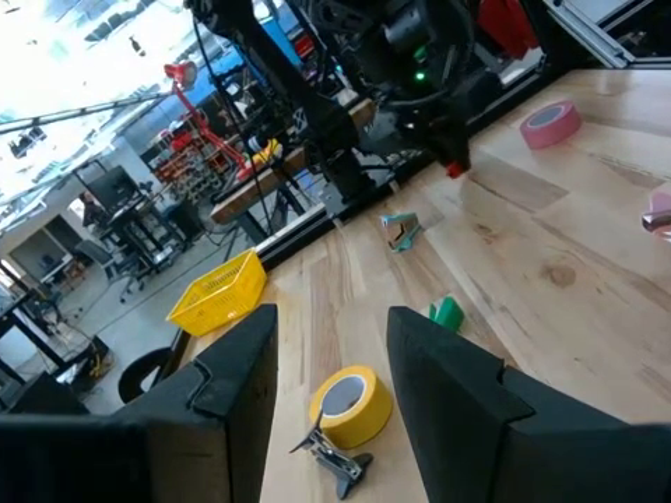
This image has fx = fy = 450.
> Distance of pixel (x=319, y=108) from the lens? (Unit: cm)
Approx. 68.3 cm.
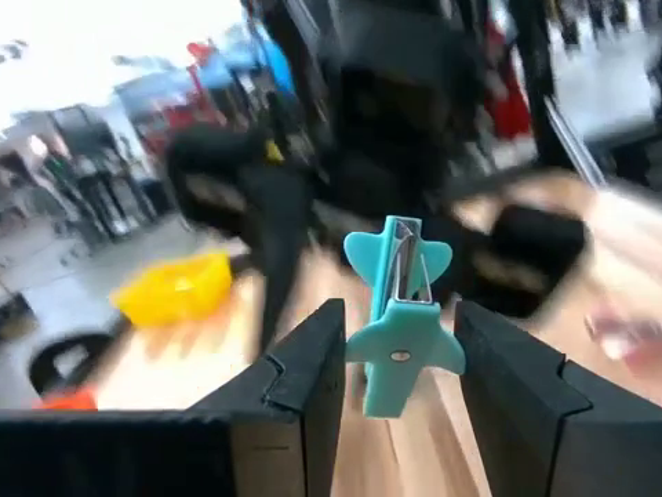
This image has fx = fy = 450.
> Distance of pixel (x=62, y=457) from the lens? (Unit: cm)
Approx. 3.8 cm.
